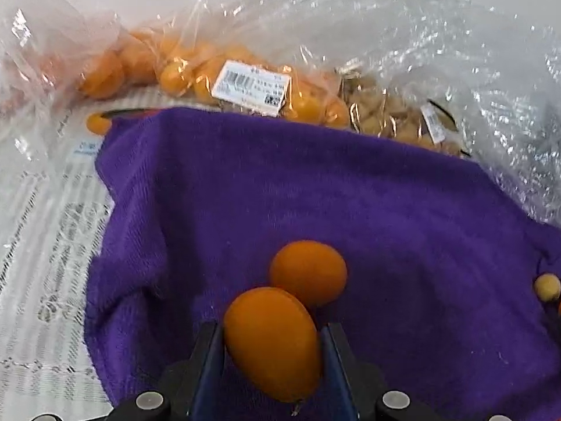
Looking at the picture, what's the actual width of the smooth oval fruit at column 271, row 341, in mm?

about 29 millimeters

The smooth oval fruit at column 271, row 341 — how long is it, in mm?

about 42 millimeters

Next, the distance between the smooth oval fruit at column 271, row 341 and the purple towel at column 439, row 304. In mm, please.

about 132 millimeters

